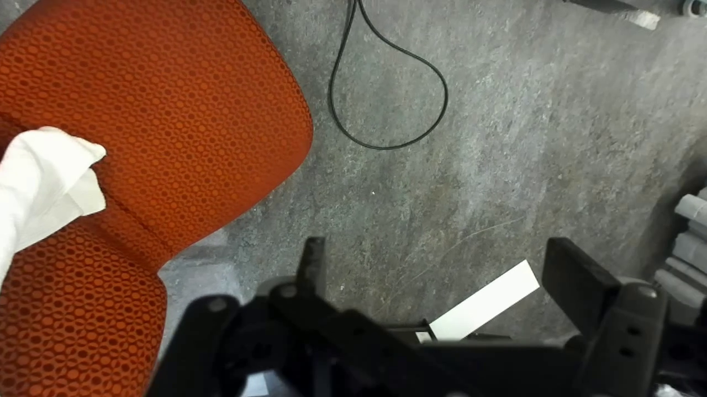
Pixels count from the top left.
### Compute the depth of the spot at pixel column 124, row 130 in camera coordinates. Use m. Leave out the unit.
0.8

### Tell me how far into the scene the spot at pixel column 533, row 285 sits, measured from the camera. Use m. Leave out the unit.
1.9

### What's the distance from my viewpoint to the spot at pixel column 395, row 290? Use m. Leave out the unit.
1.8

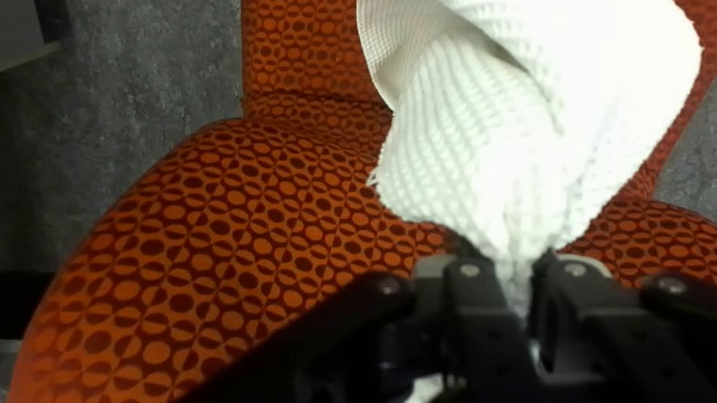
### Compute the depth of the spot at pixel column 2, row 251 in camera coordinates. Use m. Leave out the unit.
1.5

### Tell me how far into the scene the spot at pixel column 609, row 378 sits, measured from the camera. Use m. Leave out the unit.
0.1

### What's the distance from my viewpoint to the spot at pixel column 72, row 5? Use m. Leave out the unit.
1.2

